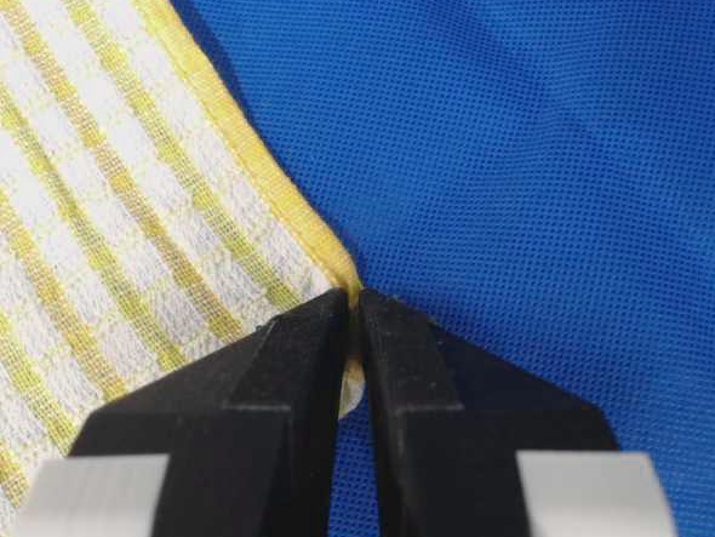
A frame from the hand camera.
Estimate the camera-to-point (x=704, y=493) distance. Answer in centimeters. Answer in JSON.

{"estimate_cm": 14.4}

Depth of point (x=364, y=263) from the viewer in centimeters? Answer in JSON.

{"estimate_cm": 16.7}

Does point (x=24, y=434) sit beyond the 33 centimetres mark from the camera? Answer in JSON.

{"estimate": false}

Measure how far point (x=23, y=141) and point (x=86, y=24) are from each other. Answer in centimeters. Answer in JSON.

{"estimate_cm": 3.1}

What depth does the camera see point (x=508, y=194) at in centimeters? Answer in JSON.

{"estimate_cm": 16.1}

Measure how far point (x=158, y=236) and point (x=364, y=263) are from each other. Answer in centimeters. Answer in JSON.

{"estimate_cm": 4.5}

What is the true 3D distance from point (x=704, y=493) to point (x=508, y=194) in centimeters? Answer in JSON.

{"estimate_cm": 6.8}

